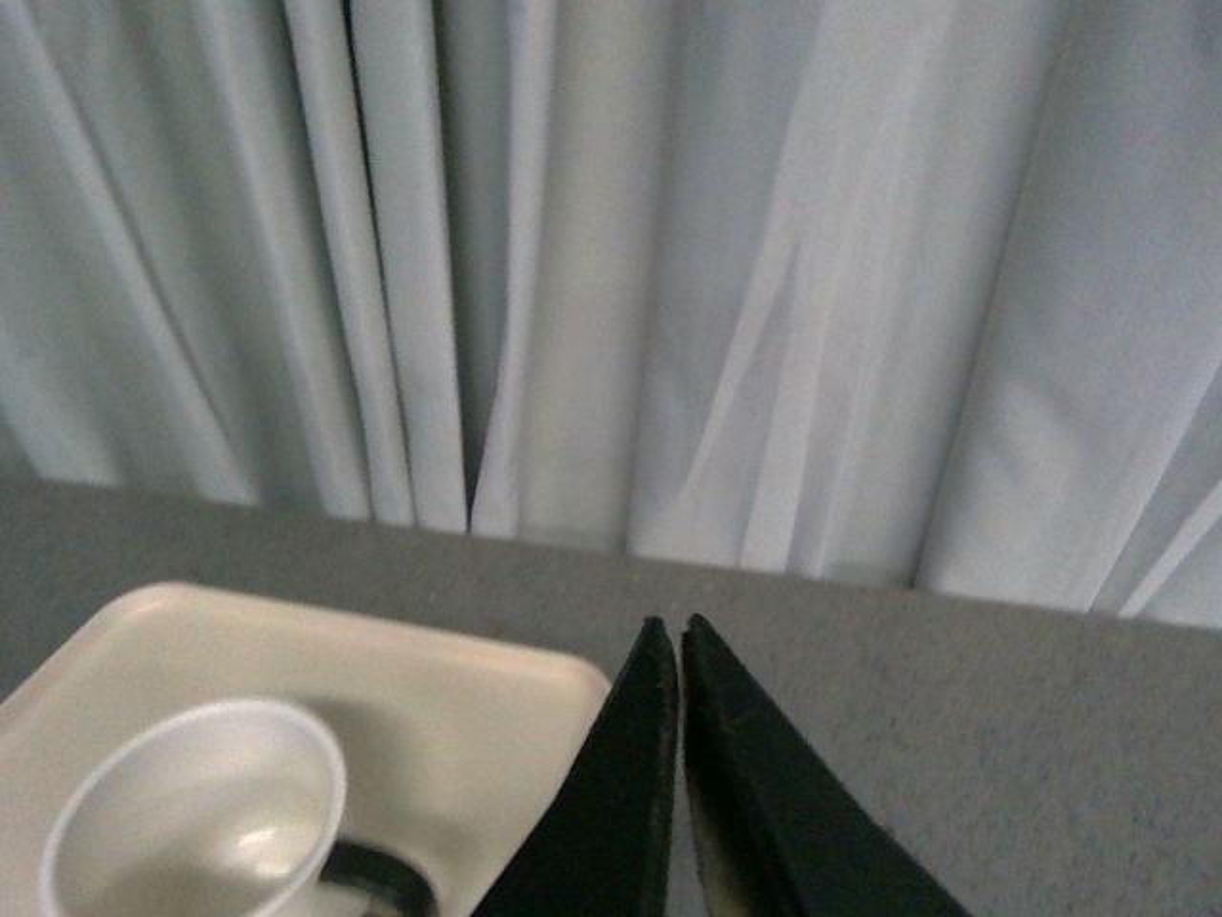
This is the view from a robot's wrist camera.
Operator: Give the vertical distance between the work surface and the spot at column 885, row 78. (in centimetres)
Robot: 30.1
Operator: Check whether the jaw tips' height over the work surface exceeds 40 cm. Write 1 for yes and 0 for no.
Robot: 0.
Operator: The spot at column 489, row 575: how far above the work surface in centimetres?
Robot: 0.0
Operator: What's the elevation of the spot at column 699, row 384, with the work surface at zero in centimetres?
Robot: 15.0
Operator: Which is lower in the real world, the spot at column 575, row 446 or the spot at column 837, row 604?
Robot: spot at column 837, row 604
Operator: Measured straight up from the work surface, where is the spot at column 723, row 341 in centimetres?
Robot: 17.9
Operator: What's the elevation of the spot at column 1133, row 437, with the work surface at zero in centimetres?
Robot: 14.5
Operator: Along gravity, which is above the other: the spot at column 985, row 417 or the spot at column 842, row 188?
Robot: spot at column 842, row 188
